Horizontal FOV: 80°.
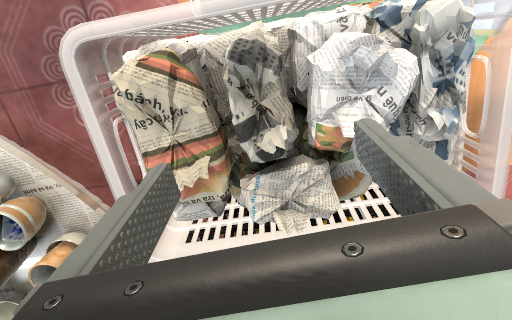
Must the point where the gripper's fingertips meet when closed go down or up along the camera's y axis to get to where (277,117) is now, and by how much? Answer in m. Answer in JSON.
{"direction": "up", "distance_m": 0.048}

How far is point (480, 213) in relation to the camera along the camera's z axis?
0.07 meters

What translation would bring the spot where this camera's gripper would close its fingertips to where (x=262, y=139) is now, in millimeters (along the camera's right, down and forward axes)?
(3, -23, 162)

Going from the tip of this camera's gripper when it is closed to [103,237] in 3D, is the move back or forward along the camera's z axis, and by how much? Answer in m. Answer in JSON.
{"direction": "back", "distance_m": 0.067}

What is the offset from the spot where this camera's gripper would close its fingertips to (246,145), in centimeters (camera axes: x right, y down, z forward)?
(-1.5, -1.7, 16.7)

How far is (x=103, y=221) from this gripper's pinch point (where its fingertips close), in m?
0.09

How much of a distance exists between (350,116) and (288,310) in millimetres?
311

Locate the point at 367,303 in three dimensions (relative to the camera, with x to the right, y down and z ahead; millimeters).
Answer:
(19, 24, 52)

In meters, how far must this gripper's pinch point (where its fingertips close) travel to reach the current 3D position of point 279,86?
0.17

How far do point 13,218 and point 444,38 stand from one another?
572 mm

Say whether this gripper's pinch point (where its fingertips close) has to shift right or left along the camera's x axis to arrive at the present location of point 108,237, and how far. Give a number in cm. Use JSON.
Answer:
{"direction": "left", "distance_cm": 6.1}

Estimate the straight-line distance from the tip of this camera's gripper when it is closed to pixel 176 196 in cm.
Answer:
5.7

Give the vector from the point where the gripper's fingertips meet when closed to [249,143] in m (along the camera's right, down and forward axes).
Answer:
(-0.011, -0.019, 0.166)

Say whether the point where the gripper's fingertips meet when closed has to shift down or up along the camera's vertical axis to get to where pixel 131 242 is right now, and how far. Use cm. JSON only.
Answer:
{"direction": "down", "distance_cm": 3.4}

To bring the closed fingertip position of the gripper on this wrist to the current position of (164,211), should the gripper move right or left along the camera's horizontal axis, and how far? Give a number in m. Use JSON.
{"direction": "left", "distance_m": 0.053}

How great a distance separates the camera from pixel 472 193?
0.09m

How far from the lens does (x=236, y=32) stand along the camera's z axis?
36.1cm

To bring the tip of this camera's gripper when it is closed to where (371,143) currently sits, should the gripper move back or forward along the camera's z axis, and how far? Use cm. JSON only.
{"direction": "back", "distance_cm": 4.0}

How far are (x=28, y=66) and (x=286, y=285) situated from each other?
946mm

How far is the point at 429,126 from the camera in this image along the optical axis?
35.1 centimetres
